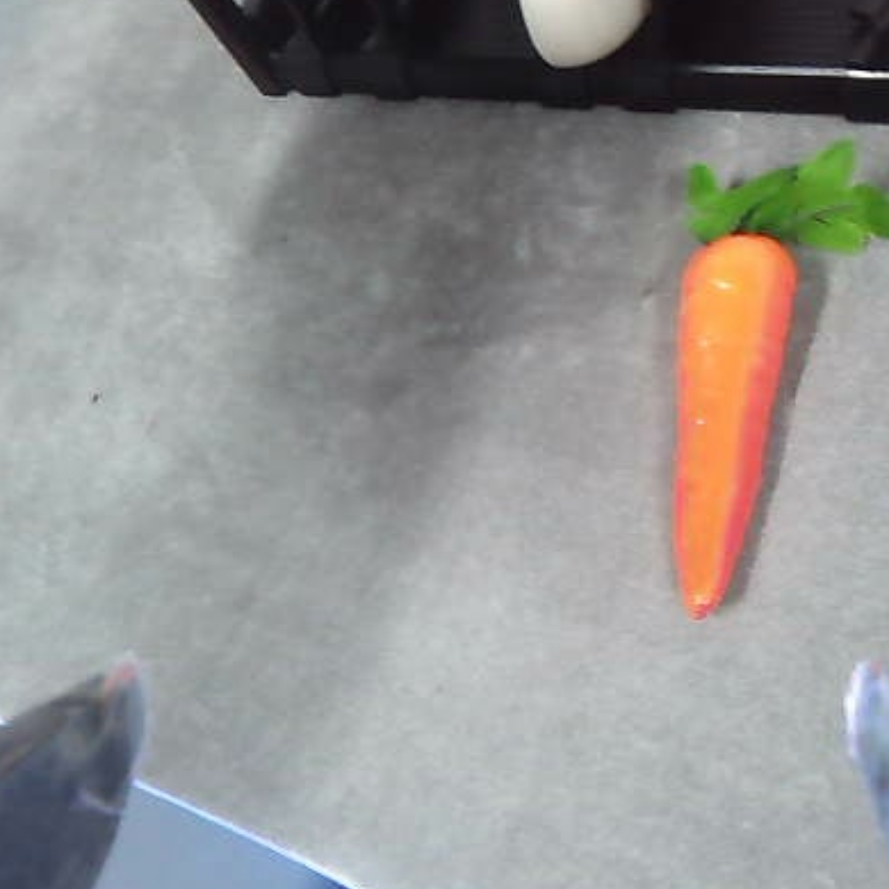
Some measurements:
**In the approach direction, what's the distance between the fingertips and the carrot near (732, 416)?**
23.3 cm

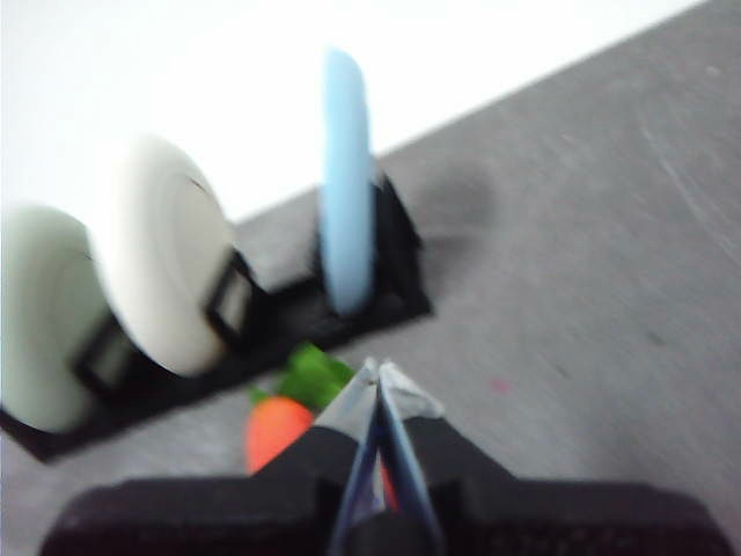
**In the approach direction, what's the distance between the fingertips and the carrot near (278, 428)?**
15.0 cm

